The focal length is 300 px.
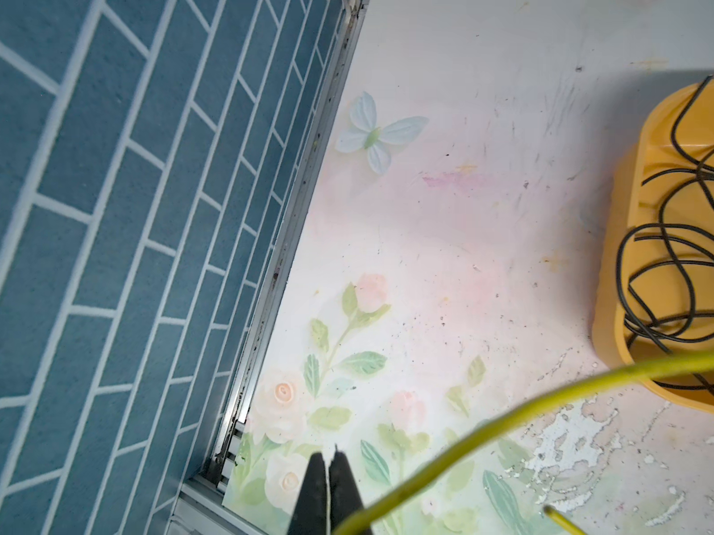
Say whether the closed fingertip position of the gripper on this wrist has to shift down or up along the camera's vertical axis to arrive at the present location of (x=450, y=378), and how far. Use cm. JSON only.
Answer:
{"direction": "down", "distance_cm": 5.6}

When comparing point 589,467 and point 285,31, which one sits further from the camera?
point 285,31

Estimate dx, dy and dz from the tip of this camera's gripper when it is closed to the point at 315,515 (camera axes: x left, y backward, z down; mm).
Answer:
(-1, 26, -6)

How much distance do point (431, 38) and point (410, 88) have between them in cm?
6.8

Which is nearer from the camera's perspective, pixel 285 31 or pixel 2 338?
pixel 2 338

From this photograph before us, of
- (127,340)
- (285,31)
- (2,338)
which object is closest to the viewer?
(2,338)

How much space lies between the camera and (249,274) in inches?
16.28

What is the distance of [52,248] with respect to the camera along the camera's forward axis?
0.598 ft

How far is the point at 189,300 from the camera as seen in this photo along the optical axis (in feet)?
1.02

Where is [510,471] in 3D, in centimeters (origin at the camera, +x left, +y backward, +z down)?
(-15.1, -30.1, 18.9)

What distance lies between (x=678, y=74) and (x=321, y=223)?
39.2cm

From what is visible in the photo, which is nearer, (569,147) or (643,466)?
(643,466)

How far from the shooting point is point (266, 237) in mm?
437

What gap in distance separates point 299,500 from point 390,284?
0.30 m

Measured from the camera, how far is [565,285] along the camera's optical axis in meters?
0.33

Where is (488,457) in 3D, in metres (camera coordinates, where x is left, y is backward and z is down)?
(-0.132, -0.307, 0.180)

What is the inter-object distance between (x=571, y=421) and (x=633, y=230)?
17.0 cm

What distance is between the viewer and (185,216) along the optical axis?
28.5 cm

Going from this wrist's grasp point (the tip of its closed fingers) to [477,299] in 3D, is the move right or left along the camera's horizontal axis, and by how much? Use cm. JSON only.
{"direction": "right", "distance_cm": 14.1}

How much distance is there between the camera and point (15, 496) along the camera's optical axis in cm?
17.9

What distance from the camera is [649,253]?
0.32m

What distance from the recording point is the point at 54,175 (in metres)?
0.18

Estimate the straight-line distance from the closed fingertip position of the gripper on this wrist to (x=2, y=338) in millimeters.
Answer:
225

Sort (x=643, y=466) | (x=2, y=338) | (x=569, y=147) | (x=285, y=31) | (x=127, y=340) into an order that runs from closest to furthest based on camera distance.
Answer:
(x=2, y=338) < (x=127, y=340) < (x=643, y=466) < (x=569, y=147) < (x=285, y=31)

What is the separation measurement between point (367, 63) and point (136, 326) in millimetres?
424

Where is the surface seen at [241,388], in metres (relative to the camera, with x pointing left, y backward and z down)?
(0.164, -0.399, 0.161)
